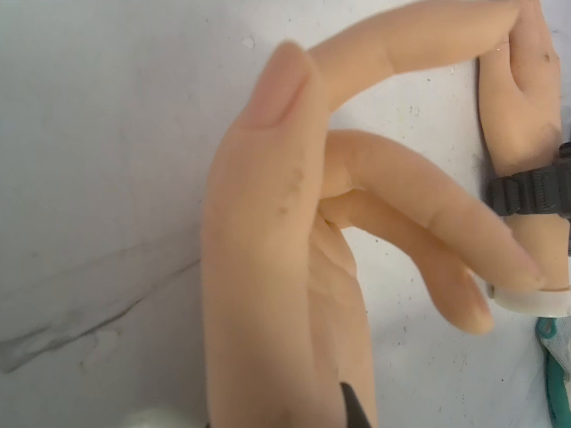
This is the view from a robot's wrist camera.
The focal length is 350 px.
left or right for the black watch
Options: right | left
right
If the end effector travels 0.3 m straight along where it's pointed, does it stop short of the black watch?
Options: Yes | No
No
